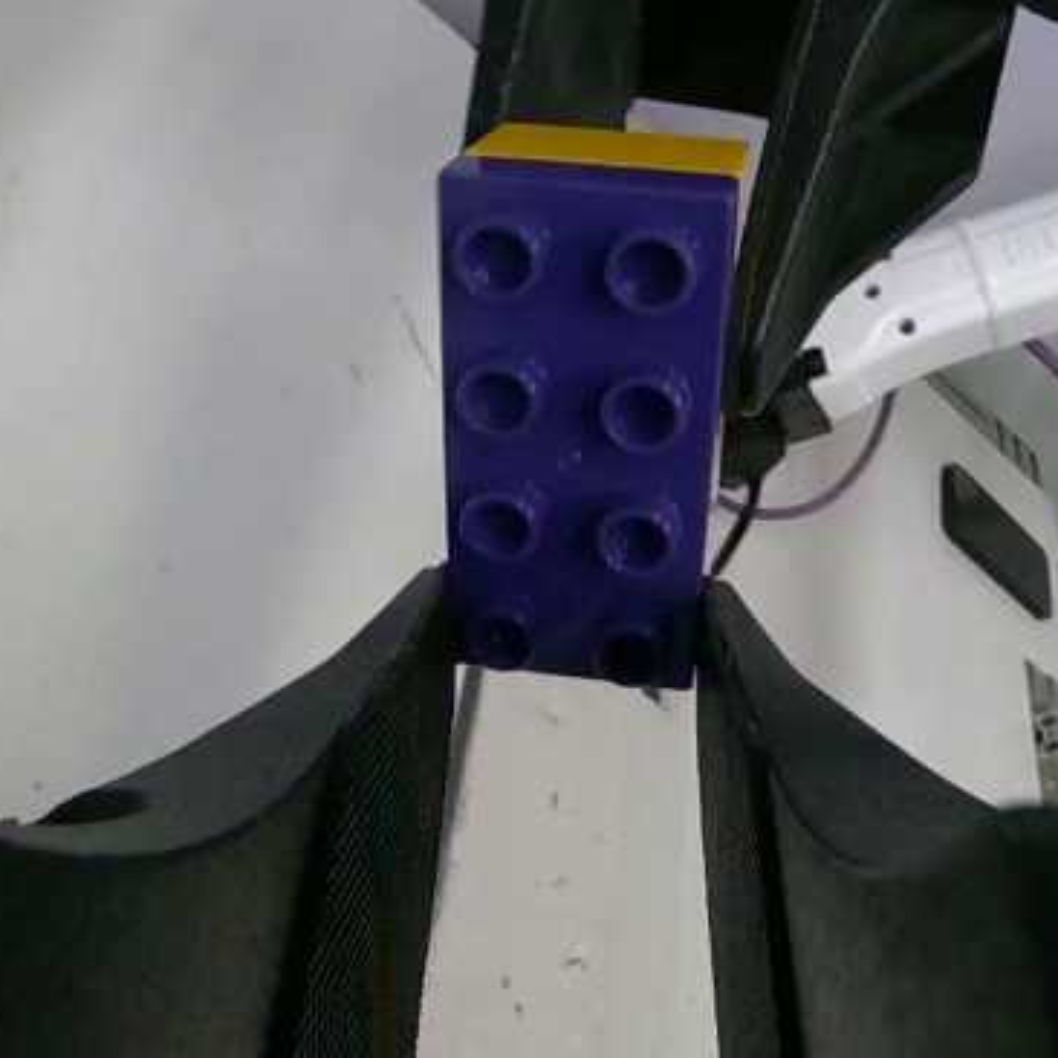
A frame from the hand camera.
- required jaw opening for the blue-purple lego (mm): 30
- camera-to-blue-purple lego distance (mm): 122
